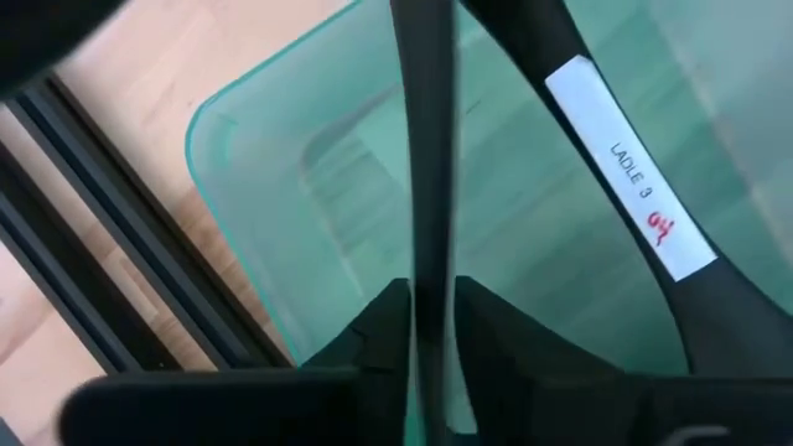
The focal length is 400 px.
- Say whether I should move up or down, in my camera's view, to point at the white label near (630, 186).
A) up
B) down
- A
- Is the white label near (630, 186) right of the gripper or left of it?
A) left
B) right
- B
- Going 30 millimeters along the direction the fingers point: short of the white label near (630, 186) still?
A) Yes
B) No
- B
